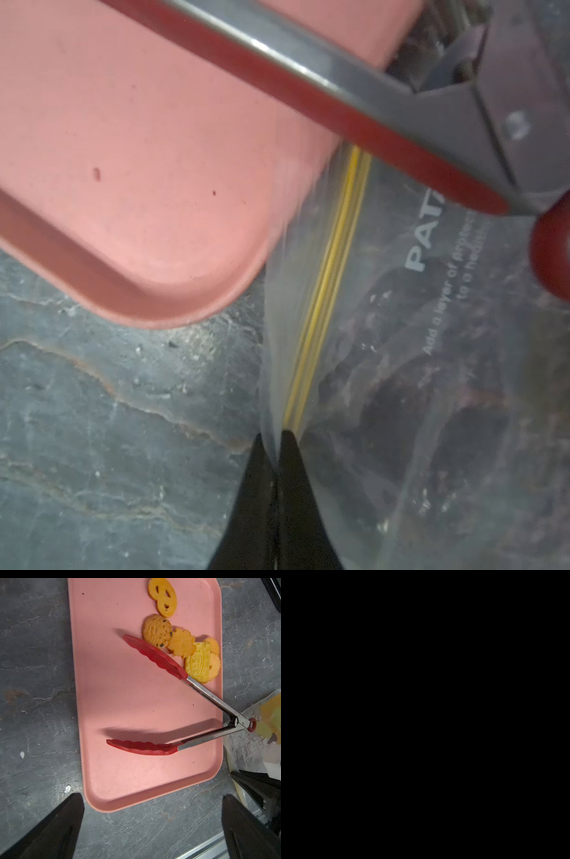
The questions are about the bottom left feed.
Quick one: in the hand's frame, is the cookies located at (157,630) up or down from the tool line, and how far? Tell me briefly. Looks like 8.6 centimetres up.
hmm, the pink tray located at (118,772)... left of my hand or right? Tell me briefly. From what I can see, left.
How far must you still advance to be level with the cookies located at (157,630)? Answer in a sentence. The cookies located at (157,630) are 16.7 centimetres ahead.
